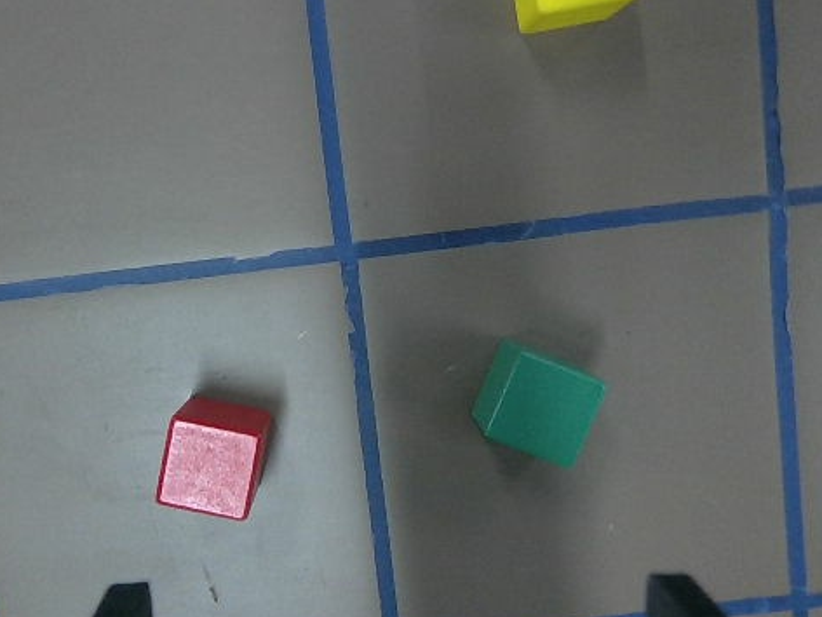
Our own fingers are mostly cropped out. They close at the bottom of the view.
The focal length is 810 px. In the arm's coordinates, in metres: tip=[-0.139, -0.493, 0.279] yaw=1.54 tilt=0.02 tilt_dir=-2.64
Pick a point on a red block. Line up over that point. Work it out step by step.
Red block: at (211, 469)
Going straight down, the gripper lands at: (362, 360)
Error right in the picture: about -0.078 m
Error up in the picture: about -0.046 m
Picture right, in the arm's axes = (cos(yaw), sin(yaw)) = (cos(1.54), sin(1.54)) = (0.031, 1.000)
Picture up, in the arm's axes = (-sin(yaw), cos(yaw)) = (-1.000, 0.031)
Move = error right * picture right + error up * picture up = -0.078 * (0.031, 1.000) + (-0.046) * (-1.000, 0.031) = (0.044, -0.079) m
Target = tip + move = (-0.139, -0.493) + (0.044, -0.079) = (-0.095, -0.572) m
Length of the move = sqrt(0.044^2 + (-0.079)^2) = 0.090 m
Already lined up (within 0.02 m)? 0.090 >= 0.02, so no
